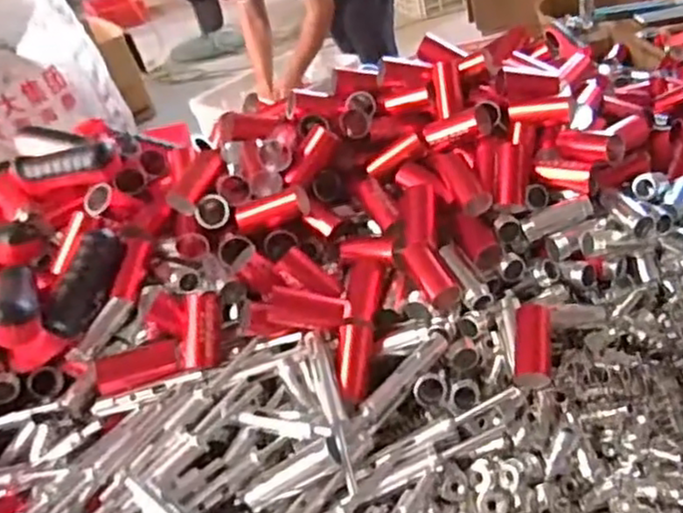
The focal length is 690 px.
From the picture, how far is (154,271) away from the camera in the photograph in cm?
71.6

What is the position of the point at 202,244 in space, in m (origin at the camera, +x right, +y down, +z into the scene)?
(-0.125, -0.014, 0.697)

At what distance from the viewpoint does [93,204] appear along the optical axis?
28.92 inches

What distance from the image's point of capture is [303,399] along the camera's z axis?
58.4cm

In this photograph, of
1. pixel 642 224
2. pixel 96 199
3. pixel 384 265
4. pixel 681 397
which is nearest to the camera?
pixel 681 397

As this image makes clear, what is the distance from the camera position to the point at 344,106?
2.369 ft

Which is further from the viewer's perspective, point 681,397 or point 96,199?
point 96,199

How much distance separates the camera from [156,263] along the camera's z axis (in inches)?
28.38

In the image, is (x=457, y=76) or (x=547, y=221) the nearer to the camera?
(x=547, y=221)

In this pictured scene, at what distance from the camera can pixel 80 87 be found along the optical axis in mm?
1516

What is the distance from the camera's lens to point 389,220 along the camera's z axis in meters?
0.653

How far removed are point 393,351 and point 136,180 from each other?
0.342 metres

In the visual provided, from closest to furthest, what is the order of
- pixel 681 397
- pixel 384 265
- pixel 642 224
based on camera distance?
pixel 681 397 → pixel 642 224 → pixel 384 265

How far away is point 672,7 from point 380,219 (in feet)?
2.518

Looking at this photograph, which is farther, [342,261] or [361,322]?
[342,261]

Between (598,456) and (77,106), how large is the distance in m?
1.315

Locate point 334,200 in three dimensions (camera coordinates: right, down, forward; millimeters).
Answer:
(-2, -59, 723)

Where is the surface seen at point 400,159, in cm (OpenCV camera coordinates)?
(6.1, -9.7, 68.0)

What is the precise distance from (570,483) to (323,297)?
0.828ft

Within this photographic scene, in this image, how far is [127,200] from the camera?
74.2 centimetres

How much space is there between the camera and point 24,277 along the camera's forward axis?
0.686 meters

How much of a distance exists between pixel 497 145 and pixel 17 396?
0.498 m

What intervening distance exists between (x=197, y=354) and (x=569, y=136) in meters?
0.382
